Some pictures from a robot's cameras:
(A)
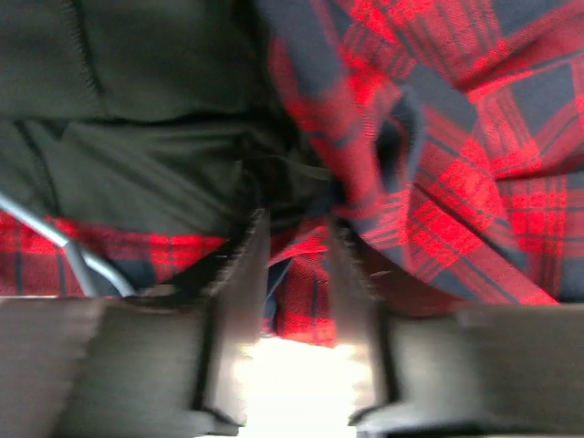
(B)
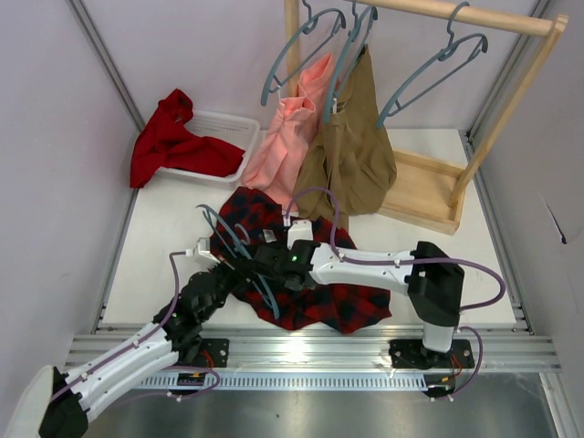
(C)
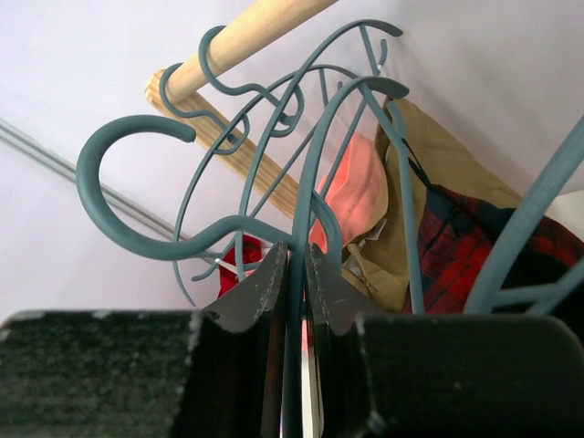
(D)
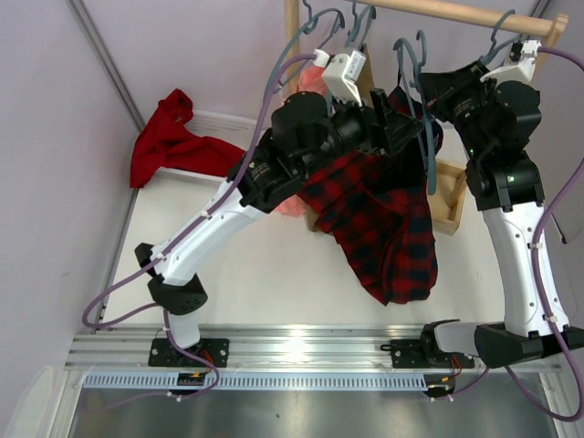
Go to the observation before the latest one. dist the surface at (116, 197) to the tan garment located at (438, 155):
785mm.
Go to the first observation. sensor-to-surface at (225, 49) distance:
161mm.
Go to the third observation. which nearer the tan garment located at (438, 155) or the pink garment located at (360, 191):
The tan garment.
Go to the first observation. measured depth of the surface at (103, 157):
170mm.
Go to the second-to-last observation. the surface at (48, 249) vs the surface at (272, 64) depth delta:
261mm.
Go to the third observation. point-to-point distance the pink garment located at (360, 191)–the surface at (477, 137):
207mm.
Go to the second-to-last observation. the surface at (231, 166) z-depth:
467mm.
